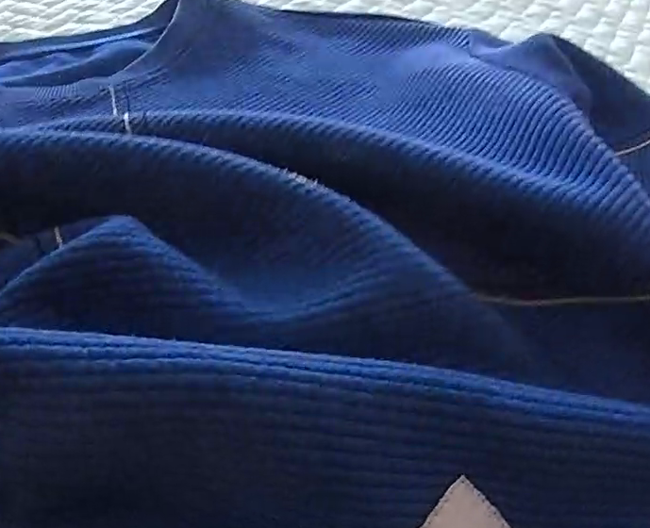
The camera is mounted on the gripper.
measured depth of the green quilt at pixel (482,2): 45.3 cm
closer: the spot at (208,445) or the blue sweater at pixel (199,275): The spot at (208,445)
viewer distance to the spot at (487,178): 21.0 cm
